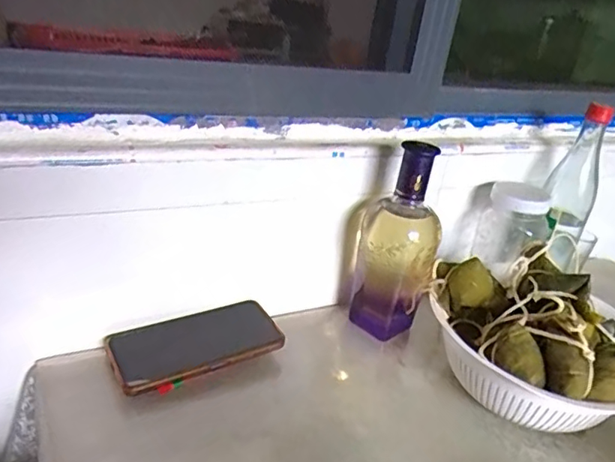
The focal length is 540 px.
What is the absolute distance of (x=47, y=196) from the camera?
470 mm

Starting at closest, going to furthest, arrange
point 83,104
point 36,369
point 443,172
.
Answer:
point 83,104 < point 36,369 < point 443,172

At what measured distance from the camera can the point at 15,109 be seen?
16.12 inches

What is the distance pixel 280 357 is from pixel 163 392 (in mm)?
130

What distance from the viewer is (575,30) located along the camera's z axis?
119.7cm

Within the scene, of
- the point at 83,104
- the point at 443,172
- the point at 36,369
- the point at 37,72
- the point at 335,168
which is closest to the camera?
the point at 37,72

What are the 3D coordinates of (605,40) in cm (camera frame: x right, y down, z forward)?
(65.9, -42.2, 119.6)

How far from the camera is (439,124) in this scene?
2.152 feet

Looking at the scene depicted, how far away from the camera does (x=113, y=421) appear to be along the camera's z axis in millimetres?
450

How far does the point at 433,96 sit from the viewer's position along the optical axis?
0.629 m

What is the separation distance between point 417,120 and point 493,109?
12.5 centimetres

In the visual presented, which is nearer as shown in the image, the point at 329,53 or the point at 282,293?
the point at 282,293

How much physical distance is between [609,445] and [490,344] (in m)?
0.160

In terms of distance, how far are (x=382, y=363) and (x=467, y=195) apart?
250mm

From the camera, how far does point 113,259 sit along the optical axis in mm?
501

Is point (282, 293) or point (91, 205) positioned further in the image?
point (282, 293)

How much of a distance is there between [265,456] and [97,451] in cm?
13.1

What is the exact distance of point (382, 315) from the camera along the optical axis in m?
0.599

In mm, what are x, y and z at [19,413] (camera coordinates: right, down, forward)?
(-267, 170, 502)

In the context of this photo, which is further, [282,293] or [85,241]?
[282,293]

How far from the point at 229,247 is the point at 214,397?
0.476 ft

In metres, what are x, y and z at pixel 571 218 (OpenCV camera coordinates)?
(0.345, -0.016, 0.707)

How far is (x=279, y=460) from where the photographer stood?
44.6cm
